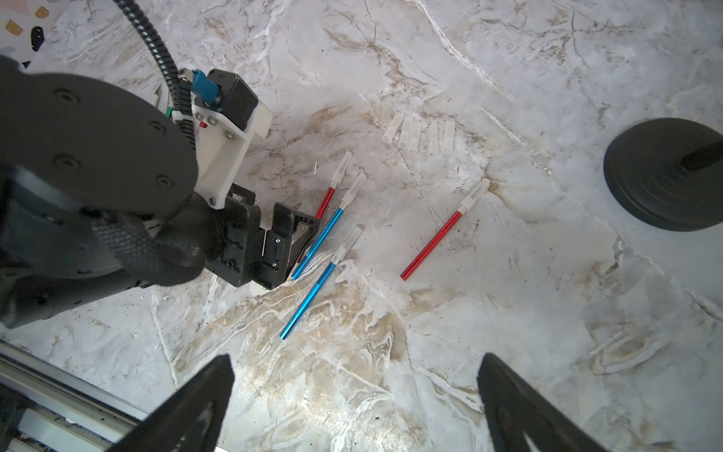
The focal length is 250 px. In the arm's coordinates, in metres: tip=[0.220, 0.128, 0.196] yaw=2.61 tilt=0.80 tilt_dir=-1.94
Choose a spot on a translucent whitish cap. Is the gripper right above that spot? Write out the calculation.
Translucent whitish cap: pixel (345, 247)
Going straight down, the gripper lands at: (385, 334)
Offset right in the image: about -0.043 m
Offset up in the image: about 0.087 m
Image right, in the arm's axes = (cos(yaw), sin(yaw)) = (cos(2.61), sin(2.61)) = (-0.862, 0.507)
Image up, in the arm's axes = (-sin(yaw), cos(yaw)) = (-0.507, -0.862)
Move = offset right * image right + offset up * image up = -0.043 * (-0.862, 0.507) + 0.087 * (-0.507, -0.862) = (-0.007, -0.097) m
New position = tip + move = (0.220, 0.128) + (-0.007, -0.097) = (0.213, 0.031) m
Distance to move = sqrt((-0.007)^2 + (-0.097)^2) = 0.097 m
Lined up (within 0.02 m)? 0.097 >= 0.02, so no
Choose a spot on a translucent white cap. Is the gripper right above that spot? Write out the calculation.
Translucent white cap: pixel (480, 189)
Going straight down, the gripper lands at: (385, 334)
Offset right in the image: about 0.112 m
Offset up in the image: about 0.146 m
Image right, in the arm's axes = (cos(yaw), sin(yaw)) = (cos(2.61), sin(2.61)) = (-0.862, 0.507)
Image up, in the arm's axes = (-sin(yaw), cos(yaw)) = (-0.507, -0.862)
Move = offset right * image right + offset up * image up = 0.112 * (-0.862, 0.507) + 0.146 * (-0.507, -0.862) = (-0.171, -0.069) m
New position = tip + move = (0.220, 0.128) + (-0.171, -0.069) = (0.049, 0.059) m
Distance to move = sqrt((-0.171)^2 + (-0.069)^2) = 0.184 m
Lined up (within 0.02 m)? 0.184 >= 0.02, so no
